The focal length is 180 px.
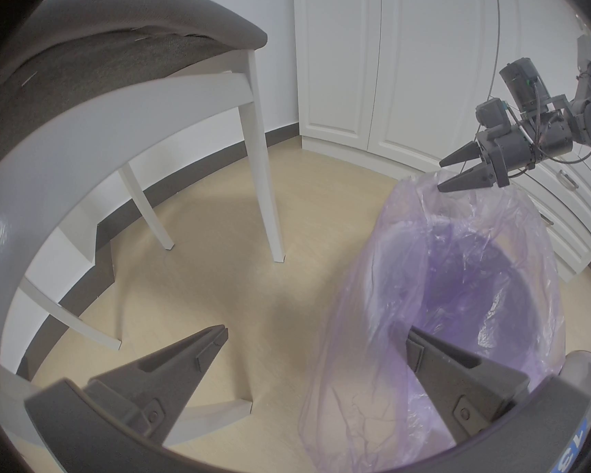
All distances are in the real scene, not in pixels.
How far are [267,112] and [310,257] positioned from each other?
0.918 meters

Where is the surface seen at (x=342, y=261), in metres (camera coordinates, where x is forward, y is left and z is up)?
(0.438, -0.119, -0.063)

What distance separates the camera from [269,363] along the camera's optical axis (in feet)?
0.943

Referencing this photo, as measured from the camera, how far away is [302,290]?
1.281 feet

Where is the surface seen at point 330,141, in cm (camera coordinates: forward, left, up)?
(80.8, -16.9, 47.2)

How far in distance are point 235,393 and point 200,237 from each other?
0.439m

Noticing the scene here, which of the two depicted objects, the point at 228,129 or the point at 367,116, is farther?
the point at 228,129

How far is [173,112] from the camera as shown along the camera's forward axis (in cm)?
8.6

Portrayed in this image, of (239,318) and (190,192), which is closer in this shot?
(239,318)

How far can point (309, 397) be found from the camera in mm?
239

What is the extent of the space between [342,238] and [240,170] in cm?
61.8

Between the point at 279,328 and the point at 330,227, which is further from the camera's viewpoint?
the point at 330,227

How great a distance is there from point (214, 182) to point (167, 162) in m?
0.232

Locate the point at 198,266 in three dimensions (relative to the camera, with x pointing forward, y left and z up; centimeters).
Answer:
(45.0, 26.7, -8.2)

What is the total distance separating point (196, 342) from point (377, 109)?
2.718 ft

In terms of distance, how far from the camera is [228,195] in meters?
0.679

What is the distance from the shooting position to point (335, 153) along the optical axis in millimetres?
849

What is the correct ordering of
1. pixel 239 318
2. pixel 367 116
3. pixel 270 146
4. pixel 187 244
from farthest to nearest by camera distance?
pixel 270 146
pixel 367 116
pixel 187 244
pixel 239 318

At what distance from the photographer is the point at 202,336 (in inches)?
2.98

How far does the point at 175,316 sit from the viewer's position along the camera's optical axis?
0.353 metres

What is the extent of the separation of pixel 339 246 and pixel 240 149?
78.7 cm

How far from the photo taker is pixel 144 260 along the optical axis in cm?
47.3

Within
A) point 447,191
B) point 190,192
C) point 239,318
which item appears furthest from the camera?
point 190,192
